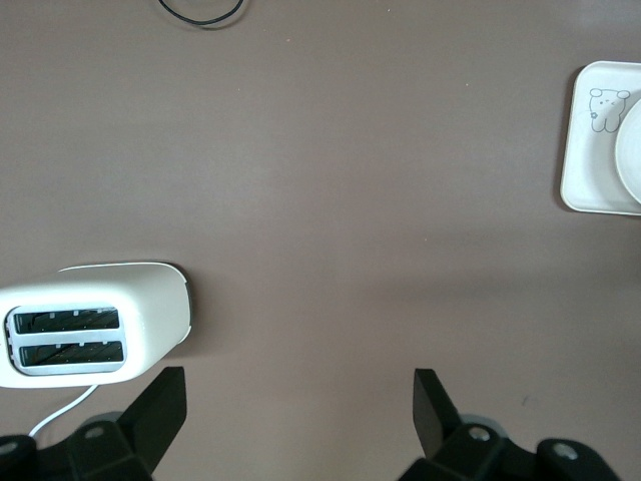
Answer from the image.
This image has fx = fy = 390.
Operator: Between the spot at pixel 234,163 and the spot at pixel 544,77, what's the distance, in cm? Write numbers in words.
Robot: forty-nine centimetres
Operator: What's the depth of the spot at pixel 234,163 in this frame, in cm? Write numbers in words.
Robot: sixty centimetres
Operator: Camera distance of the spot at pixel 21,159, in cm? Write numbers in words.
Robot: sixty centimetres
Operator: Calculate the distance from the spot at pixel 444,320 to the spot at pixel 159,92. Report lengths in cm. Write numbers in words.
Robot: fifty-seven centimetres
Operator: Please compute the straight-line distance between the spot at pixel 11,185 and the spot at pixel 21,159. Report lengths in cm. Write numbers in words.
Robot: four centimetres
